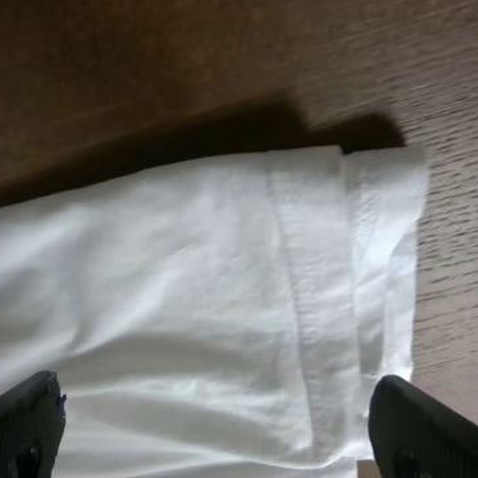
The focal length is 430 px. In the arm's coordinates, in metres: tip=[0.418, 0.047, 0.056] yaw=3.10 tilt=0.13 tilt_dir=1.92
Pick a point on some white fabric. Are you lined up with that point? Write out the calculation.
White fabric: pixel (198, 283)
Spot straight below the gripper: (209, 253)
Error right in the picture ≈ -0.003 m
Error up in the picture ≈ -0.012 m
Picture right, in the arm's axes = (cos(yaw), sin(yaw)) = (cos(3.10), sin(3.10)) = (-0.999, 0.042)
Picture up, in the arm's axes = (-sin(yaw), cos(yaw)) = (-0.042, -0.999)
Move = error right · picture right + error up · picture up = -0.003 · (-0.999, 0.042) + (-0.012) · (-0.042, -0.999) = (0.004, 0.012) m
Goal = tip + move = (0.418, 0.047) + (0.004, 0.012) = (0.422, 0.059) m
Length of the move = √(0.004² + 0.012²) = 0.013 m
Lined up (within 0.02 m)? 0.013 < 0.02, so yes
